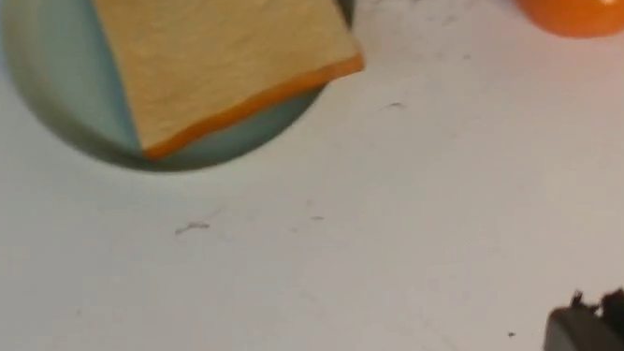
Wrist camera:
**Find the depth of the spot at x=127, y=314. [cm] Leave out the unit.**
41.8

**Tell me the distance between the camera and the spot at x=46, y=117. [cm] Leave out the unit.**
42.7

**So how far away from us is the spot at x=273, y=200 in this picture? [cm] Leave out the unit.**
43.0

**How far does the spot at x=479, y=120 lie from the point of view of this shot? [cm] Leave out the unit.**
43.7

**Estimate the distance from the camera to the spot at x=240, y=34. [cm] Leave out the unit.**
41.6

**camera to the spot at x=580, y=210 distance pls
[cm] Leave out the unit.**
42.5

